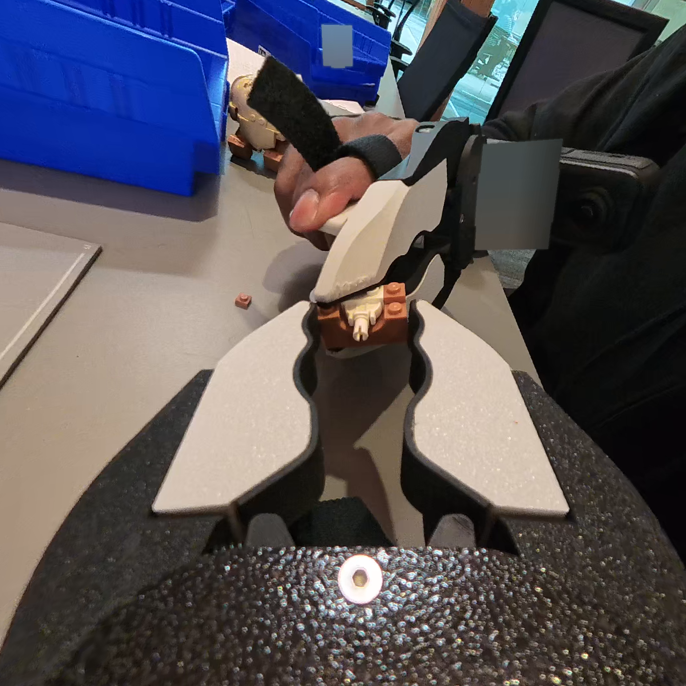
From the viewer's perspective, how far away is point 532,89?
73.5cm

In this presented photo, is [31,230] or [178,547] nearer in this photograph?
[178,547]

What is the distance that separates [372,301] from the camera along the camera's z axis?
12.9cm

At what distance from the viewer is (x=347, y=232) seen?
0.130 m

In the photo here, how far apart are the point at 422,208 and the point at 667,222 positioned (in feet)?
0.590

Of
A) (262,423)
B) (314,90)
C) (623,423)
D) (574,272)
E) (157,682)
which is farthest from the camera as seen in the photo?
(314,90)

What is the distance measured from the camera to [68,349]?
185 millimetres

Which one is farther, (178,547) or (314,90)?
(314,90)

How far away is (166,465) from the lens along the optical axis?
0.234 ft

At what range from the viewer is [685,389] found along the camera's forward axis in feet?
0.570

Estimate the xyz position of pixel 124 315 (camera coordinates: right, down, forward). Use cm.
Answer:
(-11.9, -1.6, 20.6)

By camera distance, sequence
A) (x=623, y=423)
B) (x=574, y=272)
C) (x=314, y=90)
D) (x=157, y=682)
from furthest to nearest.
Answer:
(x=314, y=90) → (x=574, y=272) → (x=623, y=423) → (x=157, y=682)

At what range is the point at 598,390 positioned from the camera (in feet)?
0.743

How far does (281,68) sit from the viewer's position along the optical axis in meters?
0.154

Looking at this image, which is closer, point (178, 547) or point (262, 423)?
point (178, 547)

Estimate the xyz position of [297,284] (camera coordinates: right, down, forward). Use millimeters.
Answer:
(-32, -43, 266)

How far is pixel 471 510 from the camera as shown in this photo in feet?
0.205

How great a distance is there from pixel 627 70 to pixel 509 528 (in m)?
0.401

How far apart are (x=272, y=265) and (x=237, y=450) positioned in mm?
214

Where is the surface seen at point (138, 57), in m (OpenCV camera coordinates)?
(-0.115, -0.163, 0.208)

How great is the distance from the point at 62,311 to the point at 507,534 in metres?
0.227

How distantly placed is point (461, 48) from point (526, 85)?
18.0 centimetres

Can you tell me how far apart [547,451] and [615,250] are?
159 millimetres
